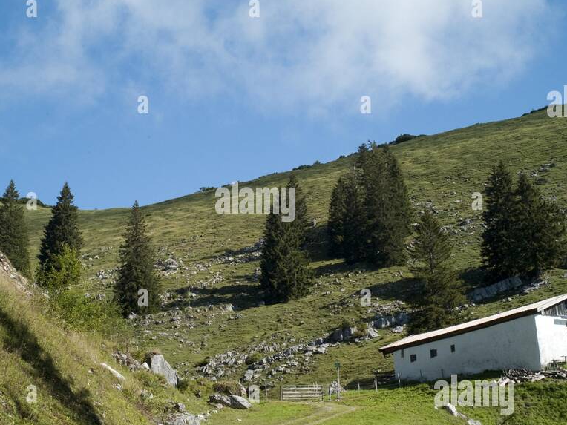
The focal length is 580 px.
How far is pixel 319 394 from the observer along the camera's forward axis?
152 ft

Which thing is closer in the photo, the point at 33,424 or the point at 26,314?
the point at 33,424

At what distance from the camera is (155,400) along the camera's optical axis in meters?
27.5

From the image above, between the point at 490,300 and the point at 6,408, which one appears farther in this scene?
the point at 490,300

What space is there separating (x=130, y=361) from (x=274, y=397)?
18.7 meters

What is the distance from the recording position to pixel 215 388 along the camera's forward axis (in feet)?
129

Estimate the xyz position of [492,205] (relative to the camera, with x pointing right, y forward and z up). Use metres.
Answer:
(27.27, 77.30, 0.90)

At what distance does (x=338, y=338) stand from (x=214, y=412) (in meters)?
31.9

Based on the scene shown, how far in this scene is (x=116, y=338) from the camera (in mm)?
35657

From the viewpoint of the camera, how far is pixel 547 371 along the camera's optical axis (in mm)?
39192

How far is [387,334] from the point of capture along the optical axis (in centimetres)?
6260

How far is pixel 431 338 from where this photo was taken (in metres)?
47.8

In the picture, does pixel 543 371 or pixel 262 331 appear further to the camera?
pixel 262 331

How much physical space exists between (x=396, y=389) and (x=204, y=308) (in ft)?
127

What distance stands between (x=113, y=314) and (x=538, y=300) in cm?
4400

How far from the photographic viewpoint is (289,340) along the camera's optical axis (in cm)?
6387

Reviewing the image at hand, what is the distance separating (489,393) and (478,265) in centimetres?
4173

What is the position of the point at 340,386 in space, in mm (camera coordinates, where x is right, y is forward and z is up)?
(4927, 50238, -15263)

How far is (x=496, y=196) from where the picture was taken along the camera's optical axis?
3061 inches

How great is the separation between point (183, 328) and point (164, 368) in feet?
124

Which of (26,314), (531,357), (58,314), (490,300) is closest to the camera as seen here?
(26,314)

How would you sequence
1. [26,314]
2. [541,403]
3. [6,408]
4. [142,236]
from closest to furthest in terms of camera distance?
[6,408] < [26,314] < [541,403] < [142,236]

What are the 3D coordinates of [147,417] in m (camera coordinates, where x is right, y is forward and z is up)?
(-5.97, 24.69, -9.00)
